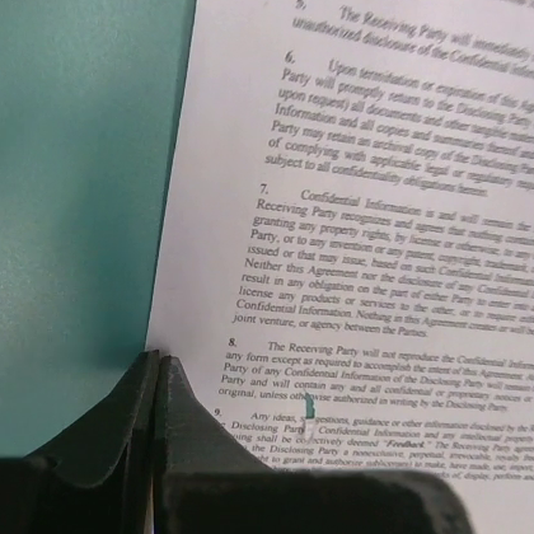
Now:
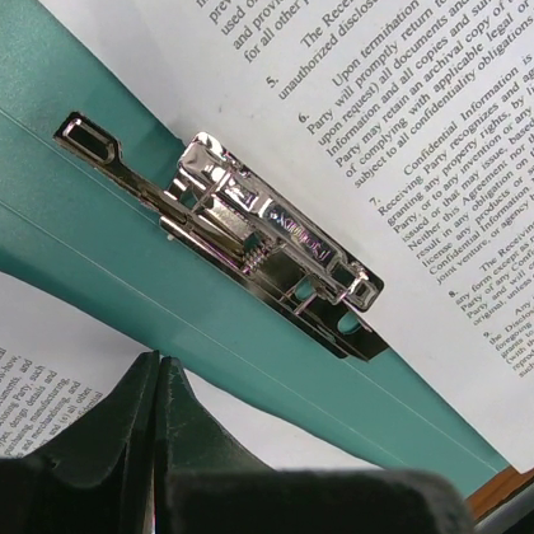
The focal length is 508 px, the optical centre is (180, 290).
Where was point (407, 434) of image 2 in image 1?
out of view
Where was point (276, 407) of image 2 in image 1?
out of view
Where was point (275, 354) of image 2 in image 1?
out of view
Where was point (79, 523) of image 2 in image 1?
on the gripper
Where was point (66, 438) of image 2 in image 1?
on the gripper
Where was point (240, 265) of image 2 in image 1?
out of view
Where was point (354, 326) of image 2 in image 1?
out of view
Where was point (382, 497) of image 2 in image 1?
on the gripper
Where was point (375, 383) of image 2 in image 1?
out of view
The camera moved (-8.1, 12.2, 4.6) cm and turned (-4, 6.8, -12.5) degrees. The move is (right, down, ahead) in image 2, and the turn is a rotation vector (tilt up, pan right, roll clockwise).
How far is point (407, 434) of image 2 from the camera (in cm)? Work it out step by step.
Match in image 1: out of view, so can't triangulate
Estimated depth ≈ 20.6 cm
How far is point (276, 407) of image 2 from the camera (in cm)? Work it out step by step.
Match in image 1: out of view, so can't triangulate
Estimated depth ≈ 19.0 cm
